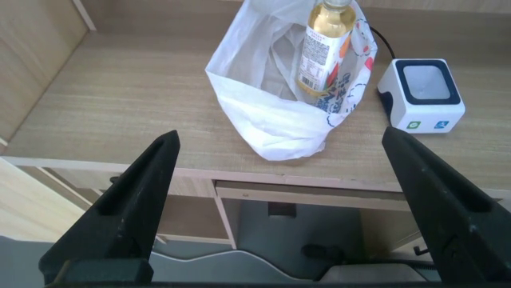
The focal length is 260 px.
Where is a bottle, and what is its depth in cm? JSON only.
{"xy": [332, 17], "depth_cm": 35.2}
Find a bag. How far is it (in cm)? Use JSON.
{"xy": [284, 120], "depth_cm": 35.1}
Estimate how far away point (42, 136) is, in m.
0.411
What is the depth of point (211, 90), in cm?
46.7
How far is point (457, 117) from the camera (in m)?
0.393
